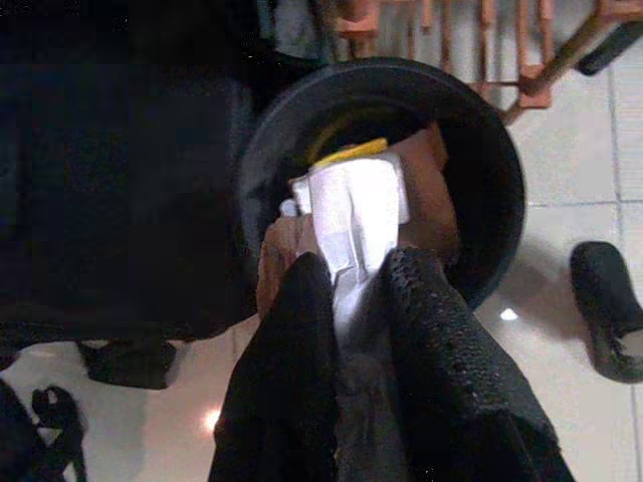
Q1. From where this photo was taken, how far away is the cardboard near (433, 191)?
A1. Around 44 cm.

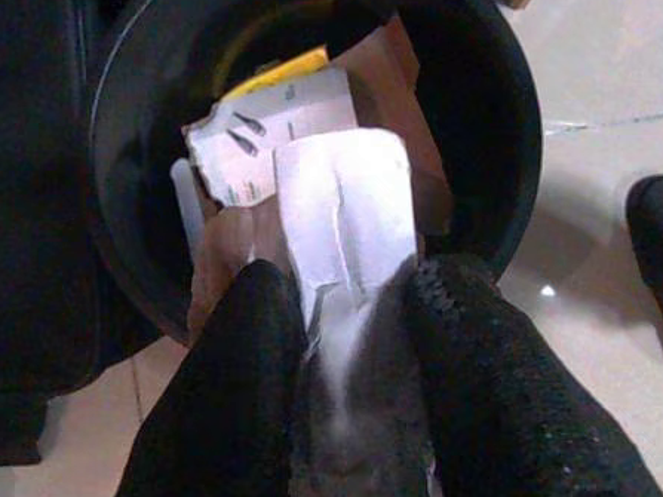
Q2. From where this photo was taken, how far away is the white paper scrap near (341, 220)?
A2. Around 10 cm.

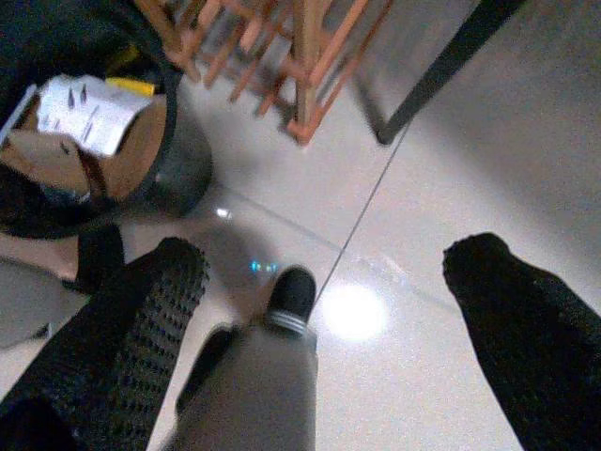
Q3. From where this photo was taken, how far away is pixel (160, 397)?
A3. Around 8 cm.

